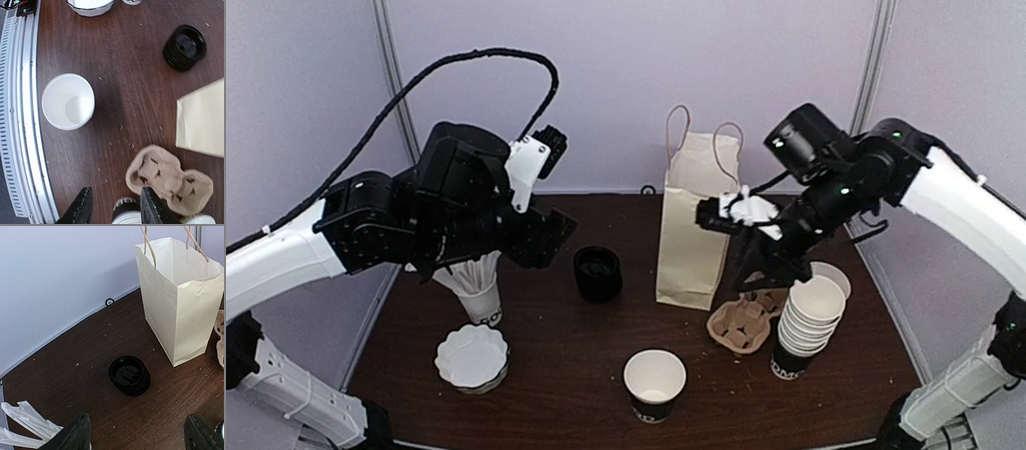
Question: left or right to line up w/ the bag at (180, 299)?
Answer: right

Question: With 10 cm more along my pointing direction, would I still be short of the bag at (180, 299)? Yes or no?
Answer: yes

